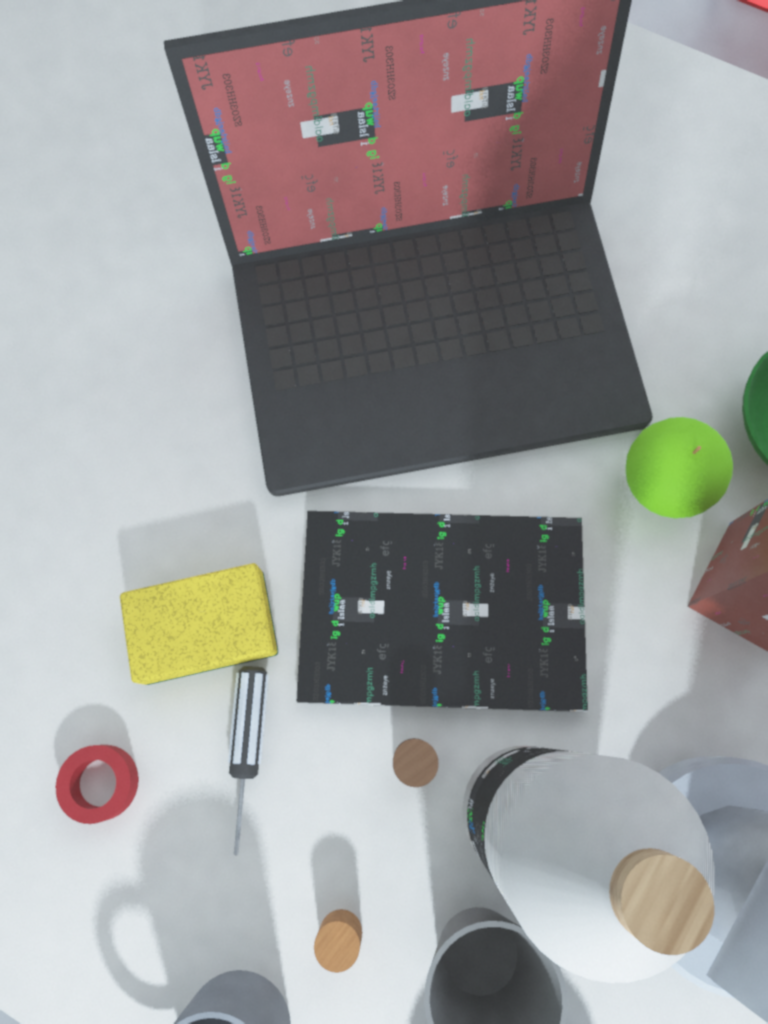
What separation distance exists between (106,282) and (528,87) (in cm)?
36.5

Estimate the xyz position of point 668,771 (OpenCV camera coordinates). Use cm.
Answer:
(19.3, 17.6, 55.2)

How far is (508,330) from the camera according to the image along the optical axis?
0.646 metres

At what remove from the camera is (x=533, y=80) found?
568 millimetres

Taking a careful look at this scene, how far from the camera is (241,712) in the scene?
0.565 m

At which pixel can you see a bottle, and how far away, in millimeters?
[593, 859], 297 millimeters

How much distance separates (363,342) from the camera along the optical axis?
64.6 cm

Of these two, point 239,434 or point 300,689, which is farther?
point 239,434

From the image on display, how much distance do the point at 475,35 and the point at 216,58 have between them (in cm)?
16.8

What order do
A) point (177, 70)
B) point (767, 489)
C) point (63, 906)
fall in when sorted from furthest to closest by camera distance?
point (767, 489), point (63, 906), point (177, 70)

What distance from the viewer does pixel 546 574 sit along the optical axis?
595 millimetres

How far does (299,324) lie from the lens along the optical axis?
2.134ft

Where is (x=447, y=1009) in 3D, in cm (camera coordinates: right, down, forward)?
(3.8, 29.8, 48.8)

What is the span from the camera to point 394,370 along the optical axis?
640 millimetres

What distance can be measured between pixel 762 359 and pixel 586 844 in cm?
43.6

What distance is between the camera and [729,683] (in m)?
0.584

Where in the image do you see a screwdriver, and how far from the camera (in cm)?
(247, 731), 56.2 cm

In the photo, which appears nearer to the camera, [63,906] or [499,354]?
[63,906]

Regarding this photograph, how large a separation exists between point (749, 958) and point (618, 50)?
55.0cm
